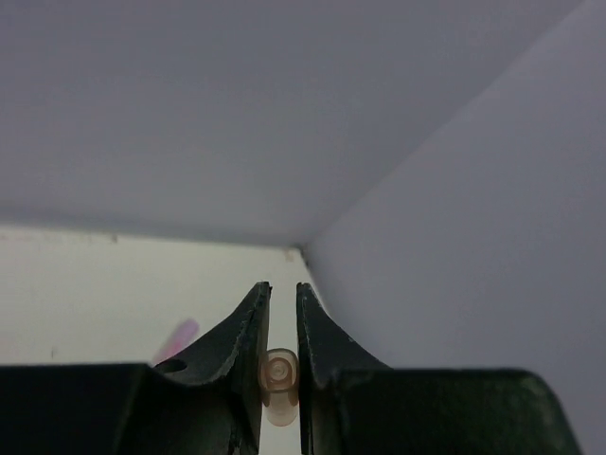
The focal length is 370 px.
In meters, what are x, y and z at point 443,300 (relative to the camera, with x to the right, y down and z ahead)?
(0.271, 0.142, 0.740)

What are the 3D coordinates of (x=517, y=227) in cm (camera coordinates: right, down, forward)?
(38.1, -0.6, 67.0)

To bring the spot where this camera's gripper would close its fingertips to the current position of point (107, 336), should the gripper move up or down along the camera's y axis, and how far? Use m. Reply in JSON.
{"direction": "down", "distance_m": 0.119}

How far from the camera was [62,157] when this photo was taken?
0.45 metres

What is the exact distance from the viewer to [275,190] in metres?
0.69

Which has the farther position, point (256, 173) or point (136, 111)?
point (256, 173)

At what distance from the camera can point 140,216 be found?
598 millimetres

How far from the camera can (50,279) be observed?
49.2 centimetres

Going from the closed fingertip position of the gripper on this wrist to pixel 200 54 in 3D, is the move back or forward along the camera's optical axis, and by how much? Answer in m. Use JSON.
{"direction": "forward", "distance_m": 0.268}

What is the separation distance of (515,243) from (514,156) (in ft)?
0.53

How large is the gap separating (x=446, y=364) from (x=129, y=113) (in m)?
0.69

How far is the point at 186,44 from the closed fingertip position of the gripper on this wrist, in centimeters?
36.2

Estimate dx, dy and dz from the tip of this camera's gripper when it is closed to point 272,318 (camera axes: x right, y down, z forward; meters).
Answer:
(-0.064, 0.150, 0.581)

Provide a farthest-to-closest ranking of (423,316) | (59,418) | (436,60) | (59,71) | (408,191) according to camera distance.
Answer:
(408,191), (423,316), (436,60), (59,71), (59,418)

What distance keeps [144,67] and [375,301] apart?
0.65 m

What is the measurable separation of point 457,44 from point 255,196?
0.42m

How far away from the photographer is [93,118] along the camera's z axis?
0.43 meters

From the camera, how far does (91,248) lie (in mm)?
561

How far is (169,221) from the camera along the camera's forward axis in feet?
2.10

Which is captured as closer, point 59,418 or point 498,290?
point 59,418

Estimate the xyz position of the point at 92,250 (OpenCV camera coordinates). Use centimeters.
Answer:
(-33.1, 3.1, 56.0)

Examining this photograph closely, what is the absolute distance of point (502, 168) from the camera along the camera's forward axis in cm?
69.7

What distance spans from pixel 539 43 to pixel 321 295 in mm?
683

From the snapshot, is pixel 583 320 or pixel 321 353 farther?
pixel 583 320

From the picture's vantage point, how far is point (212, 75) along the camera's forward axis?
44.5 cm

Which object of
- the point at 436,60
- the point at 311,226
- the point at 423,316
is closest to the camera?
the point at 436,60

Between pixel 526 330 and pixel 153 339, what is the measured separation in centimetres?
61.8
